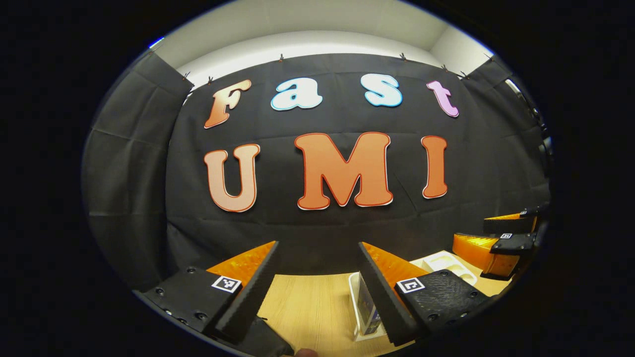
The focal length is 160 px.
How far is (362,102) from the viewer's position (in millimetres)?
593

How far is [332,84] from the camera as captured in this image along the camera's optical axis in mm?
611

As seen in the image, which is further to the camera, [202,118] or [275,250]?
[202,118]

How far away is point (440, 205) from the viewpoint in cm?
57.2

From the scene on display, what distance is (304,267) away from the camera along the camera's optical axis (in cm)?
63.1

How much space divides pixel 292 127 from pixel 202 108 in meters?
0.606

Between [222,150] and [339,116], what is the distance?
1.796 ft

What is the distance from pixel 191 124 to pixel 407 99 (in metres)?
1.149

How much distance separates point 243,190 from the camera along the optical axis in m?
0.619

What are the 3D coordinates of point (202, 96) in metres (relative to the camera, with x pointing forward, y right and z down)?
(0.646, -0.697, -0.598)

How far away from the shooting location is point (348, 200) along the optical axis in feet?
1.926

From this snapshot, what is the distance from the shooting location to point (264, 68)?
631 mm

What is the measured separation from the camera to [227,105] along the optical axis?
2.092 ft

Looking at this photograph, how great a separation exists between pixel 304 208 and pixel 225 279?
537mm

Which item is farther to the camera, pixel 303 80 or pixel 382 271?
pixel 303 80

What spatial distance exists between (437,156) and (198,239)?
127.7 cm

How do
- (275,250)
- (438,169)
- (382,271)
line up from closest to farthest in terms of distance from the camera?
(382,271), (275,250), (438,169)

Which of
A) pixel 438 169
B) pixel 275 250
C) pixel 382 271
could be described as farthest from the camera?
pixel 438 169

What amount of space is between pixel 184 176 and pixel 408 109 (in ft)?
3.864

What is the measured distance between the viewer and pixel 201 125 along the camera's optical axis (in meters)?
0.647

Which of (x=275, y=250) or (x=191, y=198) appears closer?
(x=275, y=250)

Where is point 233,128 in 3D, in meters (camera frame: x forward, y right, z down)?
(0.628, -0.384, -0.282)

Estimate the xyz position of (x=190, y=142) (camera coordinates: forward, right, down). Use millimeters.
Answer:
(646, -691, -251)
